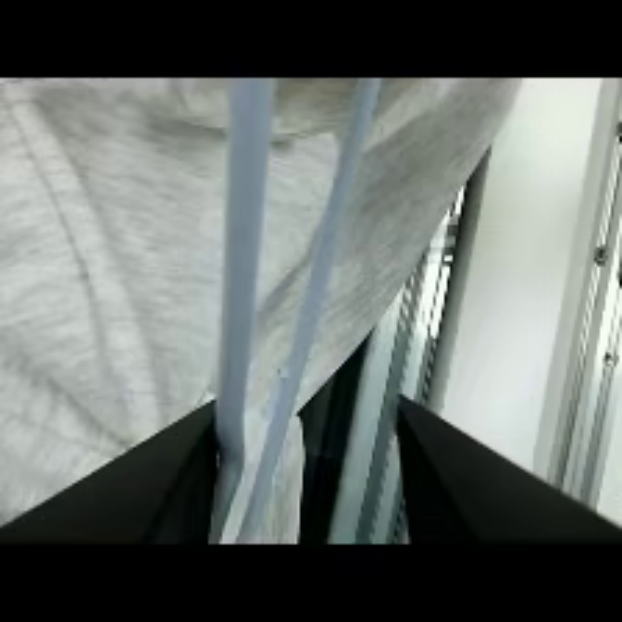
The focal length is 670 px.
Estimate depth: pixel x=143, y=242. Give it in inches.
10.4in
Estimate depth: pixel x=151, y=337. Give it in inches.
10.6in
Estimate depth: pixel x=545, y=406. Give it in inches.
13.9in
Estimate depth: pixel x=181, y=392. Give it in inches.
10.9in
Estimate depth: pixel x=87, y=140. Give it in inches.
10.0in
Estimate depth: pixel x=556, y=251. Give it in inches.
13.7in
